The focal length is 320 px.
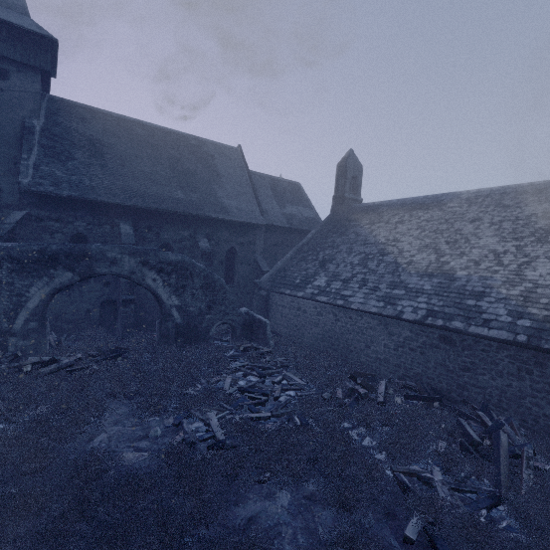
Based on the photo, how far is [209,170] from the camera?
74.4 feet

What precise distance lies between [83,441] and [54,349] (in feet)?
25.1

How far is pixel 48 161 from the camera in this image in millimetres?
16666

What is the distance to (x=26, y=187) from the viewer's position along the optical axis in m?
15.0

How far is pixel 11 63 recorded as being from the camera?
16863 mm

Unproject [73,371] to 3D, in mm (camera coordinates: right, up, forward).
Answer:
(-7117, -3413, 11402)

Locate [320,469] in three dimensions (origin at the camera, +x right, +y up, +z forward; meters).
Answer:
(1.04, -4.40, 7.03)

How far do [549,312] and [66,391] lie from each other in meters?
14.9

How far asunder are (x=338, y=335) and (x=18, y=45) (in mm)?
21662

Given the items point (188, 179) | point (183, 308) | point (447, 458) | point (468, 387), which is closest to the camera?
point (447, 458)

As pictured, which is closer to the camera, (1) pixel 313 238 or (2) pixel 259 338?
(2) pixel 259 338

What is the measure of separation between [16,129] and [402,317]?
2101 cm

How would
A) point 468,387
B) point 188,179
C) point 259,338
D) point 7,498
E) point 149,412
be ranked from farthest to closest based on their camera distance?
point 188,179
point 259,338
point 468,387
point 149,412
point 7,498

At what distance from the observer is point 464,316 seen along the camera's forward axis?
422 inches

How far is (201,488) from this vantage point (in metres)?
6.18

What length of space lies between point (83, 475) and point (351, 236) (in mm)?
17064

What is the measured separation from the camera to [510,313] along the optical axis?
32.4 ft

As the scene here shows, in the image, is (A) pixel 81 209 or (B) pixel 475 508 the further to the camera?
(A) pixel 81 209

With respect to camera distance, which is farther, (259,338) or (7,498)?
(259,338)

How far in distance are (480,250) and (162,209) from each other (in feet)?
52.6

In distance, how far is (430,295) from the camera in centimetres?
1232

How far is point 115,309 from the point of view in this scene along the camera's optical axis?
58.8 ft

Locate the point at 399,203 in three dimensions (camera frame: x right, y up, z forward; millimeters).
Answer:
(7777, 4464, 19734)
